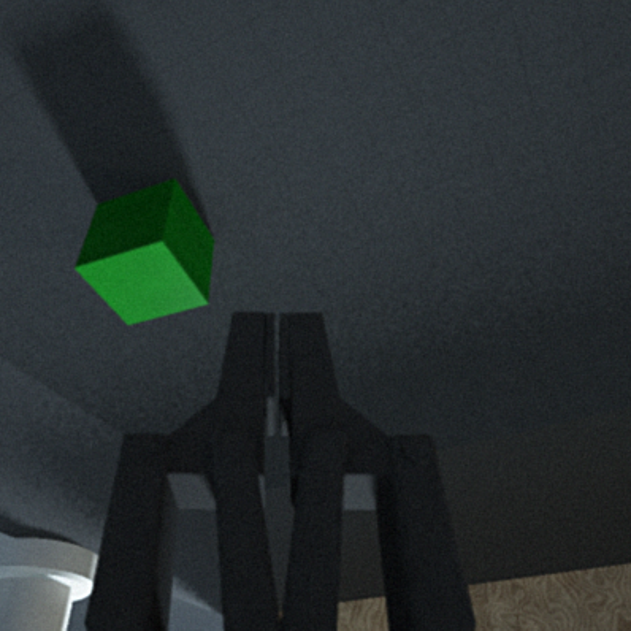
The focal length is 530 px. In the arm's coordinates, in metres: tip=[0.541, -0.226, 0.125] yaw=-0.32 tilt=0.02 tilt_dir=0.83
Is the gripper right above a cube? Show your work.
Cube: pixel (148, 254)
Where the gripper would land: (273, 180)
Error right in the picture ≈ -0.034 m
Error up in the picture ≈ -0.004 m
Picture right, in the arm's axes = (cos(yaw), sin(yaw)) = (cos(-0.32), sin(-0.32)) = (0.949, -0.315)
Picture up, in the arm's axes = (-sin(yaw), cos(yaw)) = (0.315, 0.949)
Move = error right · picture right + error up · picture up = -0.034 · (0.949, -0.315) + (-0.004) · (0.315, 0.949) = (-0.034, 0.007) m
New position = tip + move = (0.541, -0.226) + (-0.034, 0.007) = (0.507, -0.219) m
Length of the move = √((-0.034)² + 0.007²) = 0.035 m
Lined up (within 0.02 m)? 0.035 ≥ 0.02, so no
